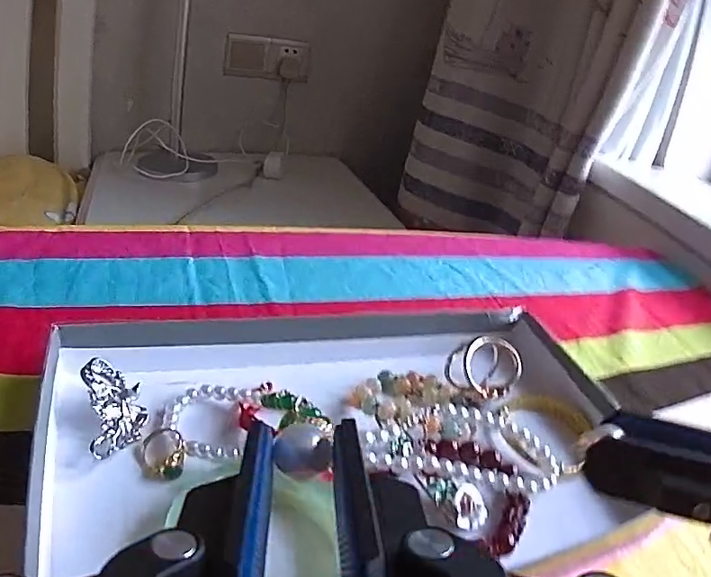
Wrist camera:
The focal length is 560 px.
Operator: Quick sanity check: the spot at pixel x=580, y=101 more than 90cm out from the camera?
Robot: Nope.
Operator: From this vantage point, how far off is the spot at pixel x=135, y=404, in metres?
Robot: 0.256m.
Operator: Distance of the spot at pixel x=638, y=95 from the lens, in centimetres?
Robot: 71.6cm.
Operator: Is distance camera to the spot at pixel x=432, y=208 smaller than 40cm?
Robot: Nope.
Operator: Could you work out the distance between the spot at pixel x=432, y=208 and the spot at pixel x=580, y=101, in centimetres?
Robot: 33.9cm.
